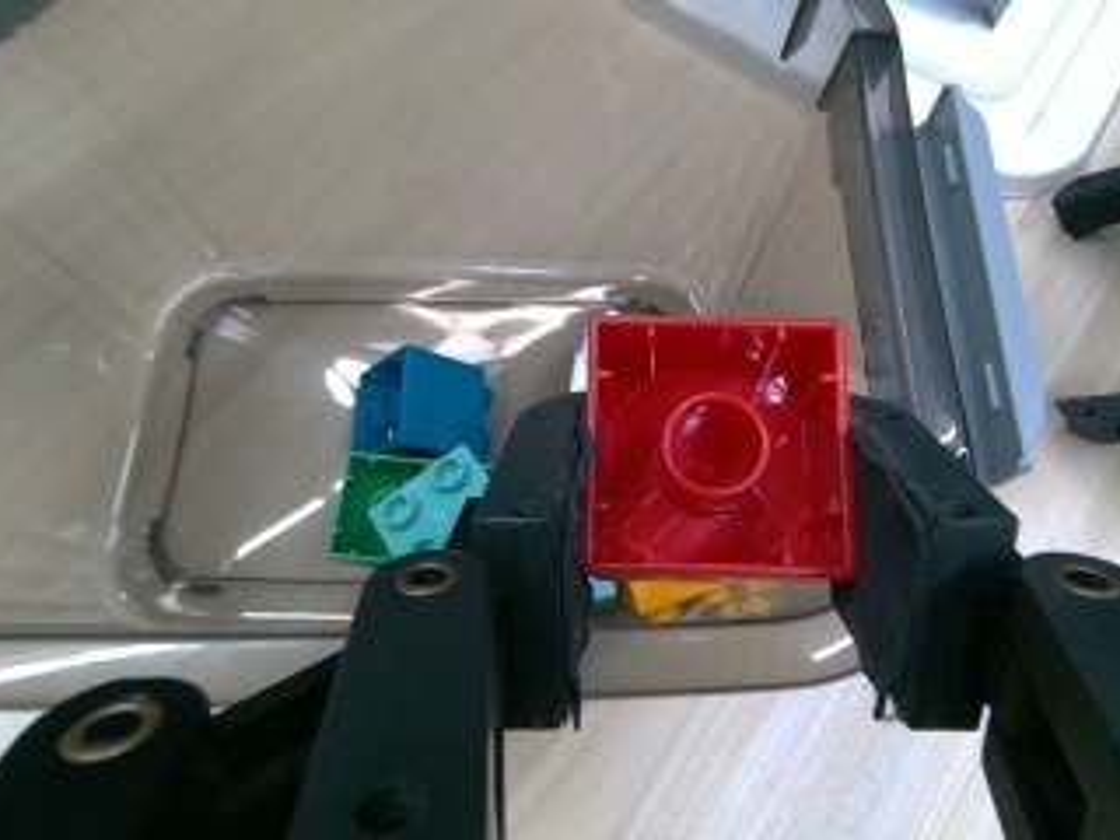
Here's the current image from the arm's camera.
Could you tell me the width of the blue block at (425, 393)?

4.1 centimeters

